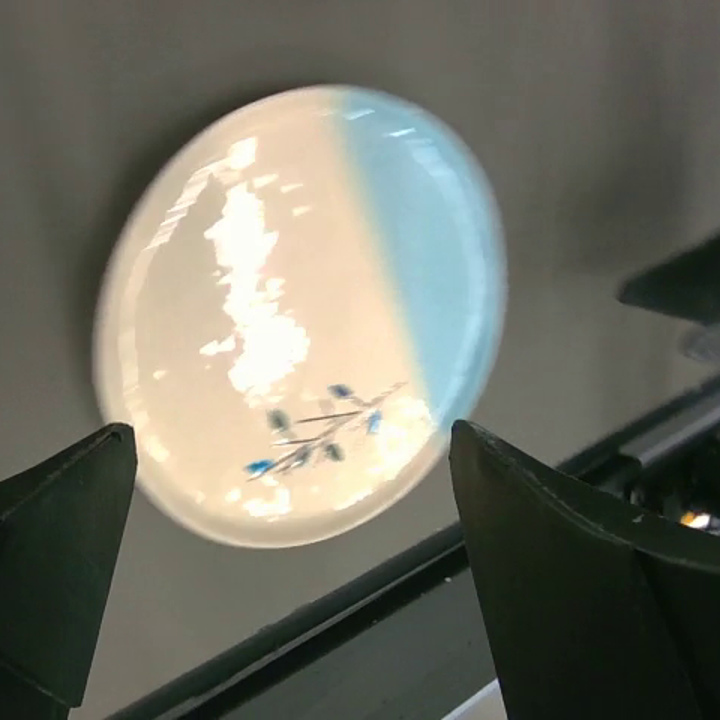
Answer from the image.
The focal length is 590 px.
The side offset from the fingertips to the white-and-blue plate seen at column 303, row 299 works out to 5 millimetres to the right.
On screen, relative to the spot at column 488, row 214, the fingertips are lower.
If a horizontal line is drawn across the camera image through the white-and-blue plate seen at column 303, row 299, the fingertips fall below it.
